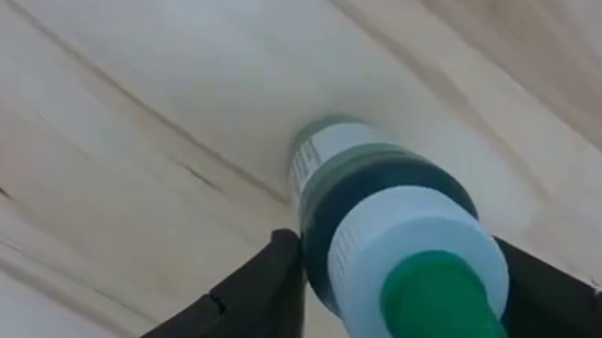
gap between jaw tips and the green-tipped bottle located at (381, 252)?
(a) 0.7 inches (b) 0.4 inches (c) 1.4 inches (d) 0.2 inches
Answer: (c) 1.4 inches
